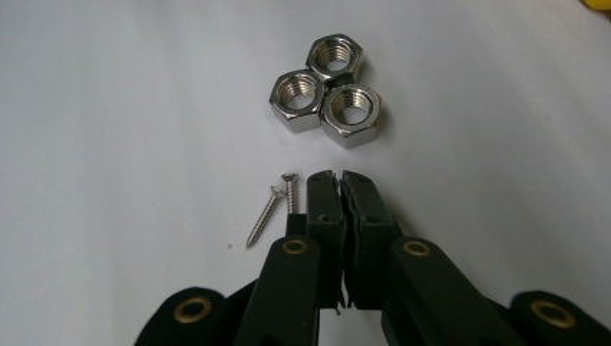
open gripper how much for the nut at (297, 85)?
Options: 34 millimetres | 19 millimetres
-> 19 millimetres
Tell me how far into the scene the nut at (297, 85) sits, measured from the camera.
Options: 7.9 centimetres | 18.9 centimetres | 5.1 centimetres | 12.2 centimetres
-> 12.2 centimetres
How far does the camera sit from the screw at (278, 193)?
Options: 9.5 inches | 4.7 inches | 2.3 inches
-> 4.7 inches
